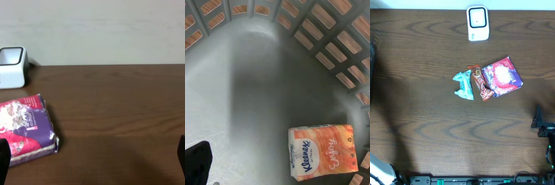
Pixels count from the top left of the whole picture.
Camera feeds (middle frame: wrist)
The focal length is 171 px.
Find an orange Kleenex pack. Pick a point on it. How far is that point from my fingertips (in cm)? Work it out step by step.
Where the fingertips would meet: pixel (290, 151), depth: about 9.5 cm
Orange Kleenex pack: pixel (322, 150), depth: about 18.0 cm
Forward = object depth - fingertip depth = 18.0 - 9.5 = 8.5 cm
Right of the fingertips: about 3.4 cm
Down from the fingertips: about 3.0 cm
Straight-line distance = sqrt(forward^2 + right^2 + down^2) = sqrt(8.5^2 + 3.4^2 + 3.0^2) = 9.6 cm
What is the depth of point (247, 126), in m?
0.189
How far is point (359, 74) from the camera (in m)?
0.188
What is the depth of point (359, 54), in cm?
16.7
